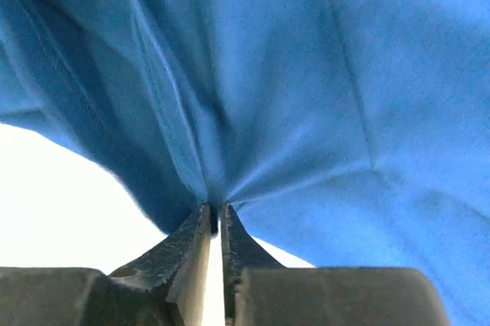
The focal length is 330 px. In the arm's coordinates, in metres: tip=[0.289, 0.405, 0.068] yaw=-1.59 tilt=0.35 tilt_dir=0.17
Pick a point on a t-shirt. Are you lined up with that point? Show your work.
T-shirt: at (288, 96)
Spot straight below the gripper: (220, 183)
Offset right in the image ≈ 0.032 m
Offset up in the image ≈ 0.042 m
Image right, in the arm's axes = (cos(yaw), sin(yaw)) = (cos(-1.59), sin(-1.59)) = (-0.019, -1.000)
Image up, in the arm's axes = (-sin(yaw), cos(yaw)) = (1.000, -0.019)
Move = offset right × image right + offset up × image up = 0.032 × (-0.019, -1.000) + 0.042 × (1.000, -0.019) = (0.041, -0.033) m
Target = tip + move = (0.289, 0.405) + (0.041, -0.033) = (0.330, 0.372) m
Distance to move = √(0.041² + (-0.033)²) = 0.053 m
Lined up (within 0.02 m)? 0.053 ≥ 0.02, so no
